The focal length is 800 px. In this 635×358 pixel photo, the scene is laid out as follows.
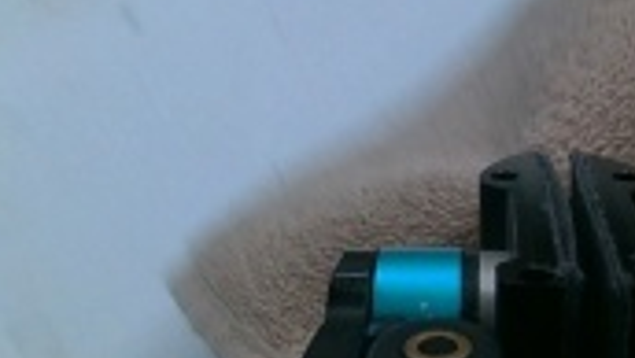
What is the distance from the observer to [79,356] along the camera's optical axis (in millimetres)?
239

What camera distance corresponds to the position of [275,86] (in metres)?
0.30

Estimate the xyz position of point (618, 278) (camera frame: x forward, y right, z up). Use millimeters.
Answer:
(77, 30, -10)

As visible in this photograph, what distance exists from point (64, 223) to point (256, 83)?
0.261 feet

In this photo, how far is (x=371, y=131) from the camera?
27.7 centimetres

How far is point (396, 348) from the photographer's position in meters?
0.07

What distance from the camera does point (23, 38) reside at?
0.33 m

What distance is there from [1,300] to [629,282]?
216mm

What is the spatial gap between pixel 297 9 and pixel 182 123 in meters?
0.07

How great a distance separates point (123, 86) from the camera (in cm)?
30.5

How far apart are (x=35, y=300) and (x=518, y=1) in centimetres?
20.0

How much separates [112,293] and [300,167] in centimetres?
6.8

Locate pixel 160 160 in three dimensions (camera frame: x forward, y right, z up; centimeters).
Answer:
(28.0, -5.0, 0.6)

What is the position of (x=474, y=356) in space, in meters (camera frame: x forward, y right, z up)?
(0.070, 0.014, -0.016)

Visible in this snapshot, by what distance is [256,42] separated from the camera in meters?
0.31

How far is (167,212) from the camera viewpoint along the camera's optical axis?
0.874 ft

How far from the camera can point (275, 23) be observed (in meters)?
0.32
